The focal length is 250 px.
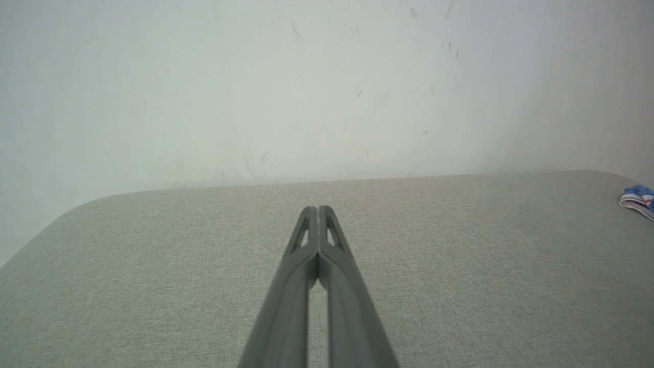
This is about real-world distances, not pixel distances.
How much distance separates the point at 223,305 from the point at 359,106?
418 mm

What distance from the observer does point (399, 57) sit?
0.47 metres

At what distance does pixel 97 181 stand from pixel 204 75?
0.37 meters

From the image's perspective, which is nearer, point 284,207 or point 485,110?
point 284,207

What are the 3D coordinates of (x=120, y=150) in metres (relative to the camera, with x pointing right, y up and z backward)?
(-0.433, 0.056, -0.526)

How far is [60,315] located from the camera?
8.81 inches

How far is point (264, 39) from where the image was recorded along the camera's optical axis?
0.44 m

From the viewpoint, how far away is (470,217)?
337 millimetres

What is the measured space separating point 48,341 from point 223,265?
0.514 feet

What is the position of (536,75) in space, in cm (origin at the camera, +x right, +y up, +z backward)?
(43.7, 20.9, -50.5)

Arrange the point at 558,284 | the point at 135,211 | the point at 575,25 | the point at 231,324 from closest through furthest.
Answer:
the point at 231,324
the point at 558,284
the point at 135,211
the point at 575,25

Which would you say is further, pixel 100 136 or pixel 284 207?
pixel 100 136

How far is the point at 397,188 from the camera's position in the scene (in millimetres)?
415

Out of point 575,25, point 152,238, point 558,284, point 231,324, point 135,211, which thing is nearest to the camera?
point 231,324

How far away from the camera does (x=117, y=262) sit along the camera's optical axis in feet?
0.92

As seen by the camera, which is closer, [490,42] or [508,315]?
[508,315]

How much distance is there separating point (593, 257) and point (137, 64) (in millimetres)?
725

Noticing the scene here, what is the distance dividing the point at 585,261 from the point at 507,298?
127 millimetres

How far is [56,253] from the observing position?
304 mm

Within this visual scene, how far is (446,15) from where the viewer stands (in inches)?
17.15

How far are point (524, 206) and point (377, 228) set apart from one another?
23.2cm

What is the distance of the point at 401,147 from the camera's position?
57.1cm

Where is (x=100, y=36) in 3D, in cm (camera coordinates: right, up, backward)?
(-38.4, 24.0, -41.4)
